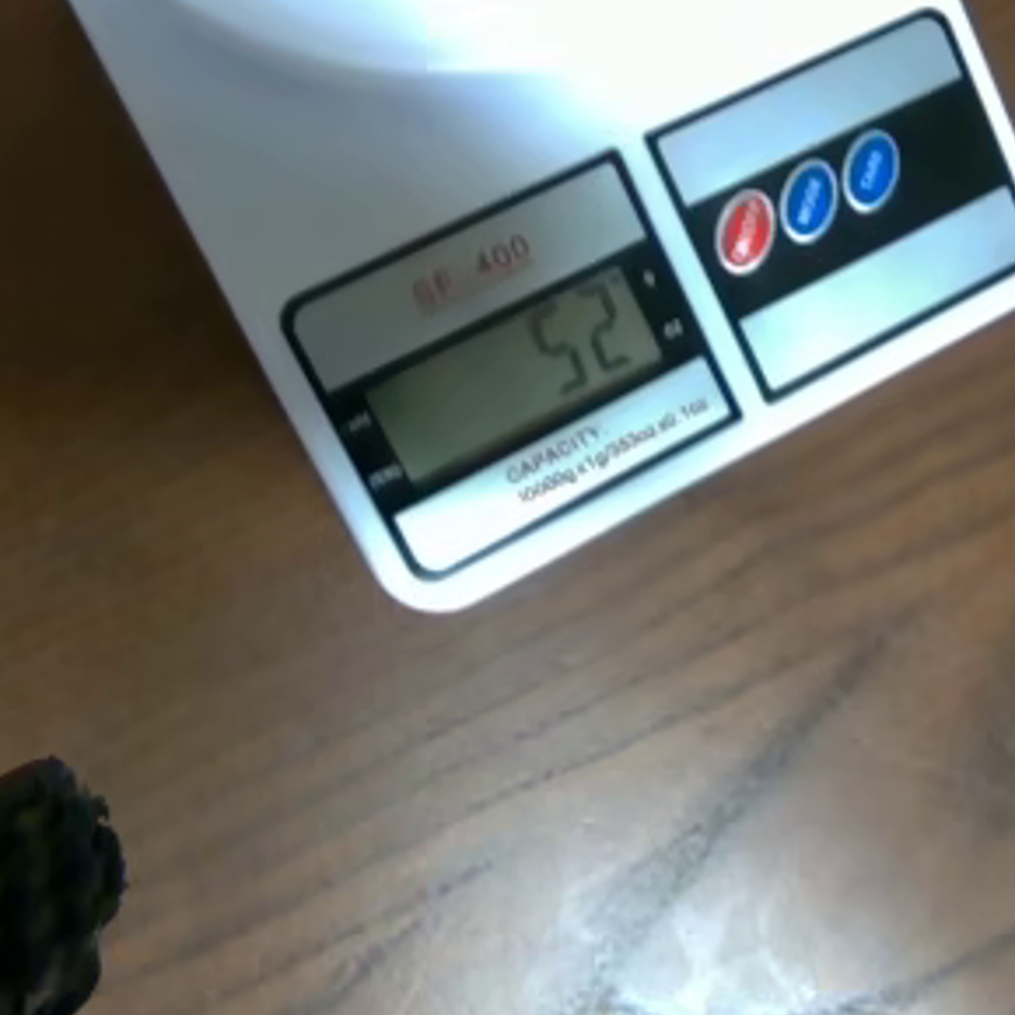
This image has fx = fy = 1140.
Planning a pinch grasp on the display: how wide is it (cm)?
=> Approx. 1.9 cm.
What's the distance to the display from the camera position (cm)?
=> Approx. 20.6 cm.
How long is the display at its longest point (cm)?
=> Approx. 5.1 cm.
